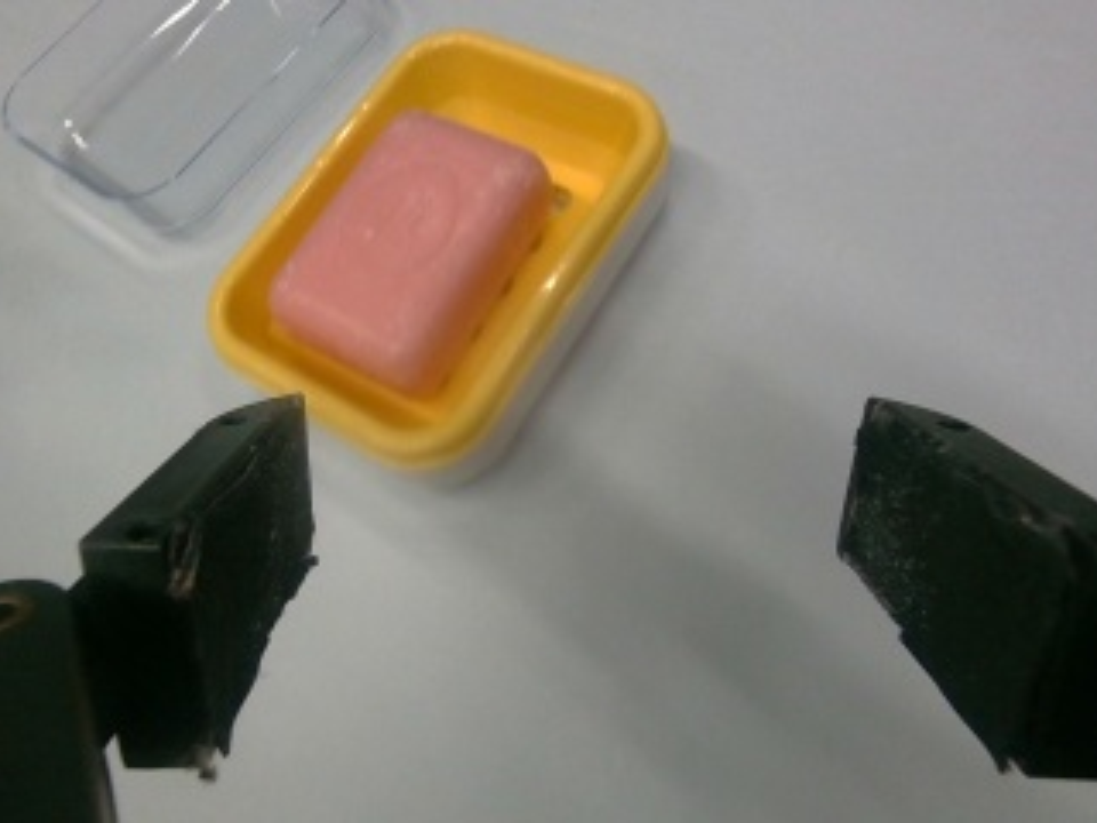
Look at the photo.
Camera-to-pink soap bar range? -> 20.1 cm
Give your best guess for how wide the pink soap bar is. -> 5.5 cm
